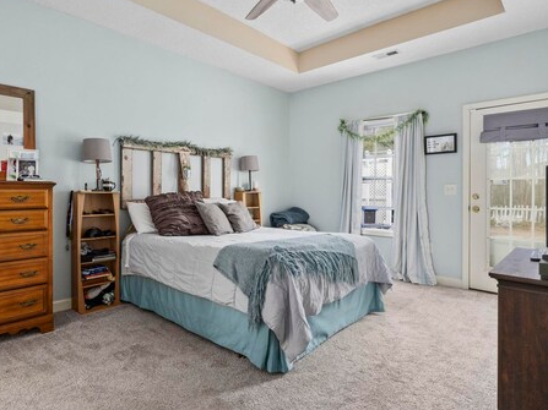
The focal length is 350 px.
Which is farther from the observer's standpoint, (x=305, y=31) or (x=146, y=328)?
(x=305, y=31)

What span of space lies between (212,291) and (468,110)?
3.49 meters

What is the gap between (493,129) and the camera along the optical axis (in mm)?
3824

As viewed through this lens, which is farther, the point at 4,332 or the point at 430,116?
the point at 430,116

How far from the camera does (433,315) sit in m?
3.23

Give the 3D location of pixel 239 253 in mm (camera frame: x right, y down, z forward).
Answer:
(-242, 336, 2406)

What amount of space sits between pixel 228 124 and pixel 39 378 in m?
3.54

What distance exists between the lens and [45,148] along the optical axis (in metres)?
3.06

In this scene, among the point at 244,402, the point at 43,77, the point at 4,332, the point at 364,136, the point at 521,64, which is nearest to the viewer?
the point at 244,402

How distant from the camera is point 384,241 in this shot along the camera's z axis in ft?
15.7

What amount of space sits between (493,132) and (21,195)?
14.9 feet

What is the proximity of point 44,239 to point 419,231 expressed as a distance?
156 inches

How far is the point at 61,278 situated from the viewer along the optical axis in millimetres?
3224

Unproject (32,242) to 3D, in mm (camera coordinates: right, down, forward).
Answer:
(-1864, 289, 2609)

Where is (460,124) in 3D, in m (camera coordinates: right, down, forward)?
(2.15, -0.95, 4.07)

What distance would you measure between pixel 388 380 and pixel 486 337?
114 cm

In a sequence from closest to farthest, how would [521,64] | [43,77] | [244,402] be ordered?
[244,402]
[43,77]
[521,64]

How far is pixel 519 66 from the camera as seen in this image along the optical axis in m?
3.67

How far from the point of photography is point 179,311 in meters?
2.83

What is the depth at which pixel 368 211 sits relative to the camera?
499cm

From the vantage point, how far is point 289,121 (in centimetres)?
574

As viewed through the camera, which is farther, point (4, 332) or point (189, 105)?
point (189, 105)

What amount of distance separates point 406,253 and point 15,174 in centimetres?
421
